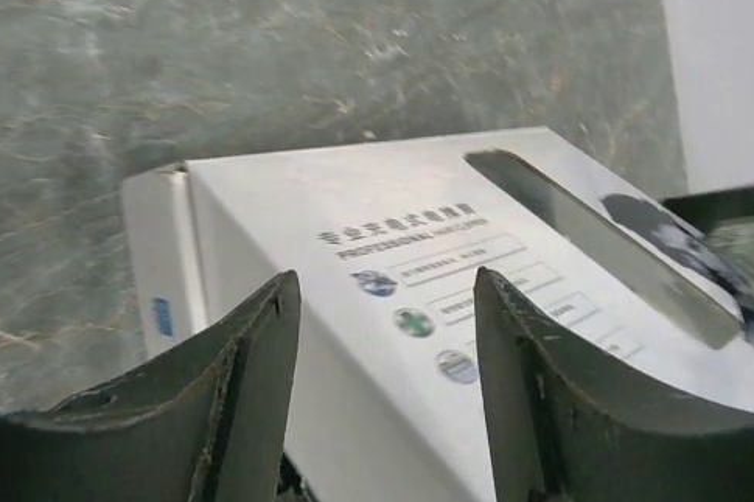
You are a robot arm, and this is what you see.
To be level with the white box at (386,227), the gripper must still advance 6.5 cm.
